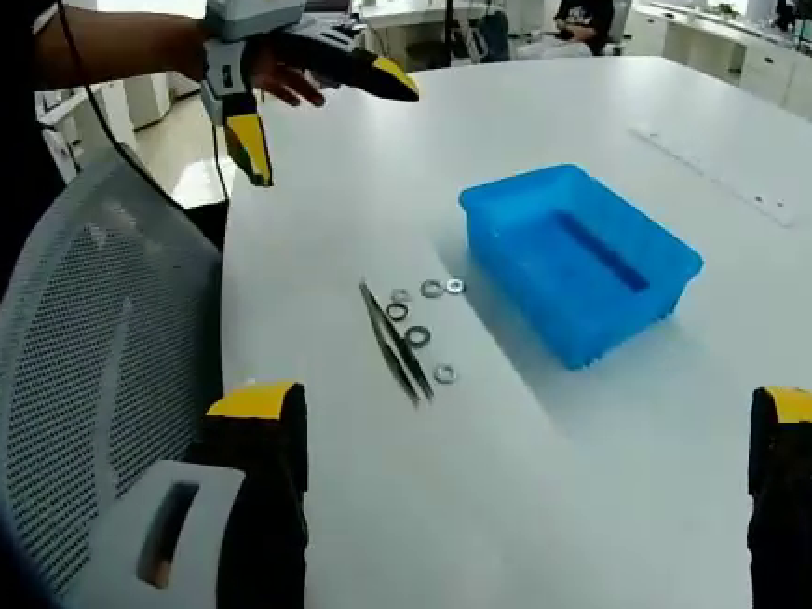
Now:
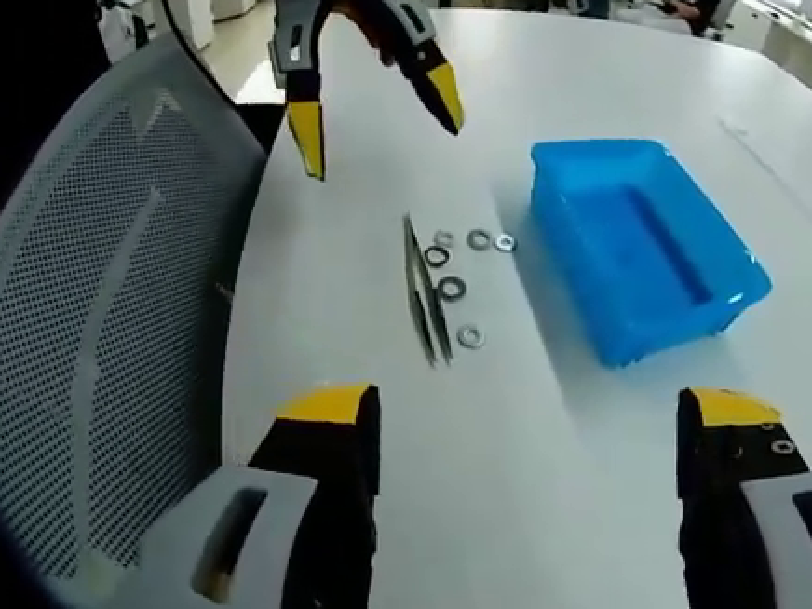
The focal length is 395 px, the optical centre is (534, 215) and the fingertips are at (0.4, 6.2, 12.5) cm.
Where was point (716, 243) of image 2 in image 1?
[645, 239]
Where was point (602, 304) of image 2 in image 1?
[553, 316]
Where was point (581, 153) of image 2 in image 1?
[506, 190]
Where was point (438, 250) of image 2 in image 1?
[397, 306]
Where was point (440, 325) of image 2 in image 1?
[416, 369]
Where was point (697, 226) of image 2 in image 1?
[625, 229]
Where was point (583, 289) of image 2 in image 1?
[533, 307]
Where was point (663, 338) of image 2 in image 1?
[617, 332]
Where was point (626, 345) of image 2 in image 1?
[584, 347]
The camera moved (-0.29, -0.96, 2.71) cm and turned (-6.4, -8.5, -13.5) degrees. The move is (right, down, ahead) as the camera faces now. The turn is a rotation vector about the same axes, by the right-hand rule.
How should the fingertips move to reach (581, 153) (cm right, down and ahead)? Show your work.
In image 1: (506, 190)
Lens distortion: small
With the camera's turn undone = (506, 190) rotated by (6.4, 8.5, 13.5) degrees = (576, 146)
Parallax in y = 146 − 153 = -7 px, too small to triangulate
Estimated depth ≈ 30.9 cm
Right of the camera = (x − centre x) × depth / focal length = (581 − 534) × 30.9 / 395 = 3.7 cm
Down from the camera = (y − centre y) × depth / focal length = (153 − 215) × 30.9 / 395 = -4.9 cm
Offset = (right, down, depth) − fingertips = (3.7, -4.9, 30.9) − (0.4, 6.2, 12.5) = (3.3, -11.1, 18.4) cm
Between the fingers? no
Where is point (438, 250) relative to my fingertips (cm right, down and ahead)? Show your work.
In image 1: (397, 306)
Lens distortion: too large to triangulate
Estimated depth ≈ 27.1 cm
Right of the camera ≈ -6.7 cm
Down from the camera ≈ 2.5 cm
Offset = (right, down, depth) − fingertips = (-6.7, 2.5, 27.1) − (0.4, 6.2, 12.5) = (-7.1, -3.7, 14.6) cm
Between the fingers? no
